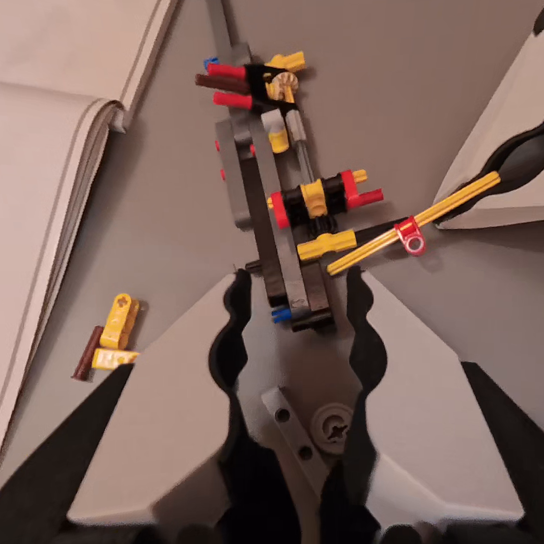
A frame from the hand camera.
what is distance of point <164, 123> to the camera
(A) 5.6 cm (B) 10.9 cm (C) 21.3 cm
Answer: (C) 21.3 cm
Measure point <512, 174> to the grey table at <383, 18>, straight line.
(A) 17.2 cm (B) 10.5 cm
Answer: (B) 10.5 cm
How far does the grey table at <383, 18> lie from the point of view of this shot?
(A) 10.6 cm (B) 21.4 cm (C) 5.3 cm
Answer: (B) 21.4 cm
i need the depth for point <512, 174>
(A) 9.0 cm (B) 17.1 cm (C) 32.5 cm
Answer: (B) 17.1 cm
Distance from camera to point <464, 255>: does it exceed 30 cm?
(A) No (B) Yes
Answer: (A) No
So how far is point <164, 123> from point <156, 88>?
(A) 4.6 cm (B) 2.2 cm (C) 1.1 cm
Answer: (B) 2.2 cm
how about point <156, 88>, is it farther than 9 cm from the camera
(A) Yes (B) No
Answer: (A) Yes
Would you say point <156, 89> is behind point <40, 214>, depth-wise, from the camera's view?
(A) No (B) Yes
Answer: (B) Yes
